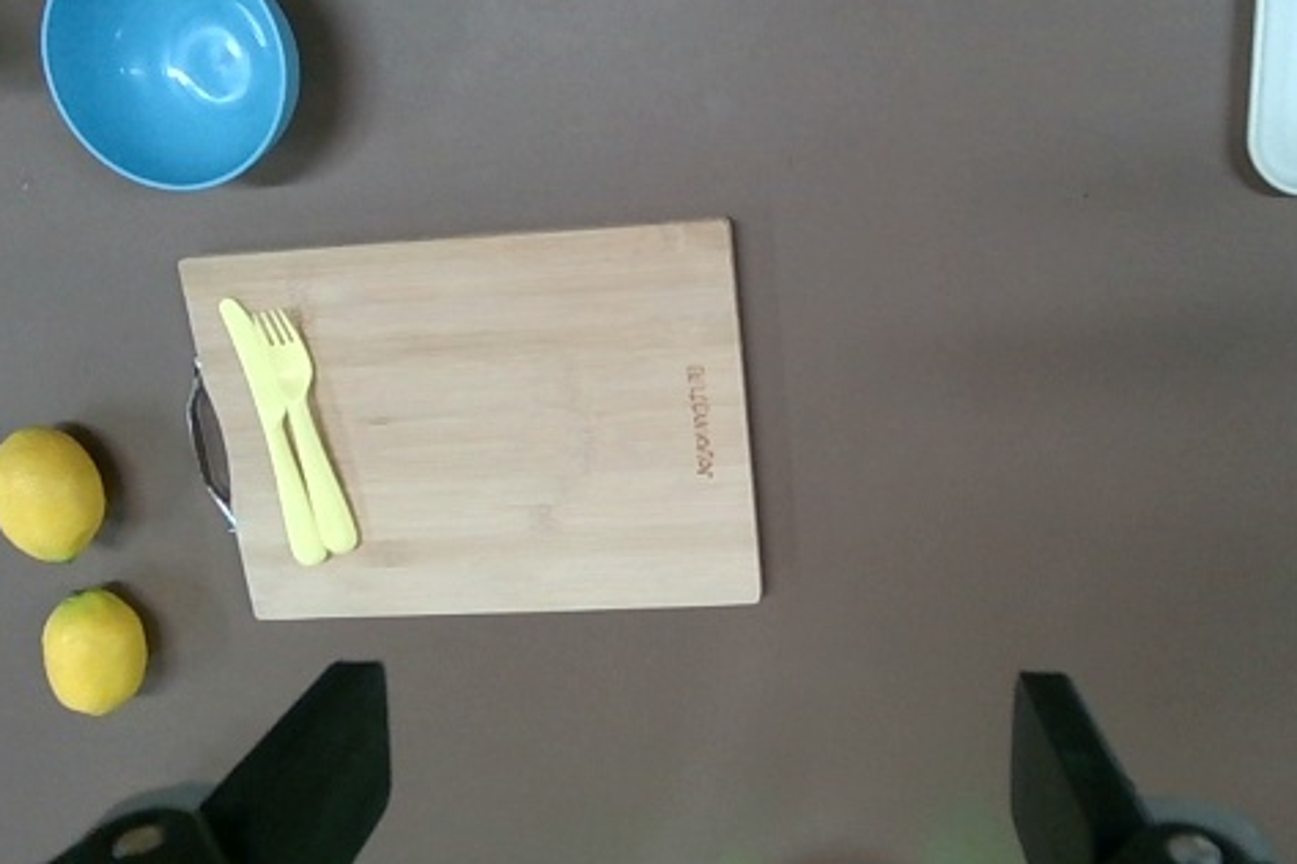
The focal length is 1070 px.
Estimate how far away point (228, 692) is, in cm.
71.5
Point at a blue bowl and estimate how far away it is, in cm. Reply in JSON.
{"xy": [165, 42], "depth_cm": 59.3}
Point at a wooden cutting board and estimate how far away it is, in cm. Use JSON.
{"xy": [530, 399], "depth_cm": 63.7}
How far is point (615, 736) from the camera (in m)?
0.703
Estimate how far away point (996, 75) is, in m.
0.587
